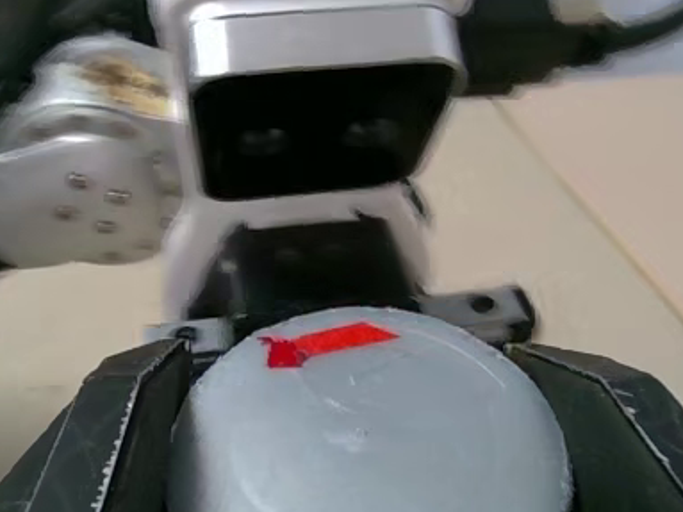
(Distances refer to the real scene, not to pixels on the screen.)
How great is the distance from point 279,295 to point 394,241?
2.8 cm

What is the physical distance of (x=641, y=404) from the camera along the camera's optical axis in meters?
0.073

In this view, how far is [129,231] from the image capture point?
20.2 centimetres

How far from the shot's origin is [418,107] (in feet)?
0.376

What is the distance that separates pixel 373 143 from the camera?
0.122 metres

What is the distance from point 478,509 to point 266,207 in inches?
3.11

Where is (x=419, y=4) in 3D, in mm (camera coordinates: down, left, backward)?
(-37, -11, -107)

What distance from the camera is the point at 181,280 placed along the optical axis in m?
0.156

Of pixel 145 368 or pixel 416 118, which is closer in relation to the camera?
pixel 145 368

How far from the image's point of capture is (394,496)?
75 mm

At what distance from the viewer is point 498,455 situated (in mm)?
80

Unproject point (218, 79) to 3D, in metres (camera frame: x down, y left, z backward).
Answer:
(-0.025, 0.017, -0.101)

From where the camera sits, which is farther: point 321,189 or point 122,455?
point 321,189

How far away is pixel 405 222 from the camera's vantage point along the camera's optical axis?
0.151 meters

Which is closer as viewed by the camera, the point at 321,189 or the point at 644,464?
the point at 644,464

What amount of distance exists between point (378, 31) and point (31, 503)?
0.078 metres

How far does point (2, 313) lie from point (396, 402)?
0.339m
